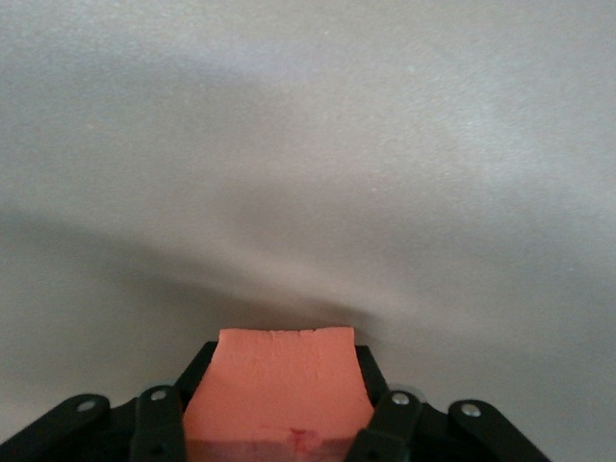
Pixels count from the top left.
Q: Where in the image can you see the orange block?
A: (x=279, y=391)
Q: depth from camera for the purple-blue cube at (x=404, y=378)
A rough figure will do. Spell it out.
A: No purple-blue cube in this image.
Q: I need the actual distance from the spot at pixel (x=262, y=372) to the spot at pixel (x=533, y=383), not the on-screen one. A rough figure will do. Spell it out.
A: Twelve centimetres.
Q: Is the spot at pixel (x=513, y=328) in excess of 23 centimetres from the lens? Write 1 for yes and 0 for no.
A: 0
